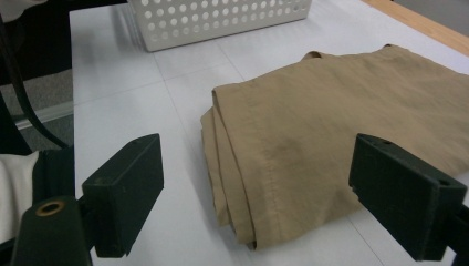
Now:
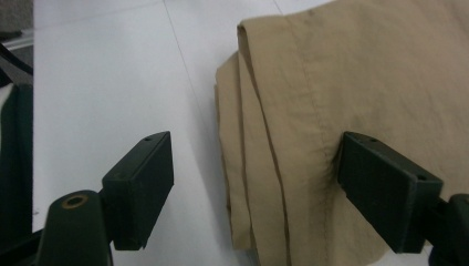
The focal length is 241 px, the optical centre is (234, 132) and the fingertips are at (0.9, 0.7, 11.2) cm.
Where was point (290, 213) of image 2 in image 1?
[248, 191]
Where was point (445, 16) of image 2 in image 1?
[329, 77]
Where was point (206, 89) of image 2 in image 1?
[195, 133]
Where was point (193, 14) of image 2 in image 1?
[184, 87]
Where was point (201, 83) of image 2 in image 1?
[192, 130]
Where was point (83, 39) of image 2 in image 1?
[108, 108]
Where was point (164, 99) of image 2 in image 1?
[166, 142]
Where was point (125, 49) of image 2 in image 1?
[137, 113]
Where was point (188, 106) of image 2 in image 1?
[184, 146]
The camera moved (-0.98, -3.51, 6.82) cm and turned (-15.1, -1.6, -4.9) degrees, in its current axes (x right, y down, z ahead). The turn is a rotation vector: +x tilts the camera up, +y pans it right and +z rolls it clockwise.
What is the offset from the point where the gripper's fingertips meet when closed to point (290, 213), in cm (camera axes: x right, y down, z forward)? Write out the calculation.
Same point in image 1: (248, 191)
Lens distortion: small
Without the rotation = (248, 191) rotated by (15.1, 1.6, 4.9) degrees = (252, 128)
Disparity in y = 128 - 213 = -85 px
Pixels from centre = 128 - 132 = -4 px
Depth = (focal length × move down - pixels from centre × move ahead) / disparity = (241 × (-3.51) - (-4) × 6.82) / (-85) = (-845.91 - (-27.28)) / (-85) = -818.63 / (-85) = 9.6 cm
Right of the camera = (x - centre x) × depth / focal length = (290 - 234) × 9.6 / 241 = 2.2 cm
Down from the camera = (y - centre y) × depth / focal length = (213 - 132) × 9.6 / 241 = 3.2 cm
From the fingertips = (right, down, depth) - fingertips = (2.2, 3.2, 9.6) - (0.9, 0.7, 11.2) = (1.3, 2.5, -1.6) cm
Is that point where the fingertips would close? no
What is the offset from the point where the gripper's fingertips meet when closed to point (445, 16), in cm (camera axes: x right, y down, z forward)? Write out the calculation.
Same point in image 1: (329, 77)
Lens distortion: small
Without the rotation = (329, 77) rotated by (15.1, 1.6, 4.9) degrees = (355, 13)
Disparity in x = 355 - 445 = -90 px
Pixels from centre = 355 - 234 = 121 px
Depth = (focal length × move right - pixels from centre × move ahead) / disparity = (241 × (-0.98) - 121 × 6.82) / (-90) = (-236.18 - 825.22) / (-90) = -1061.4 / (-90) = 11.8 cm
Right of the camera = (x - centre x) × depth / focal length = (445 - 234) × 11.8 / 241 = 10.3 cm
Down from the camera = (y - centre y) × depth / focal length = (16 - 132) × 11.8 / 241 = -5.7 cm
From the fingertips = (right, down, depth) - fingertips = (10.3, -5.7, 11.8) - (0.9, 0.7, 11.2) = (9.4, -6.4, 0.6) cm
Is that point where the fingertips would close? no
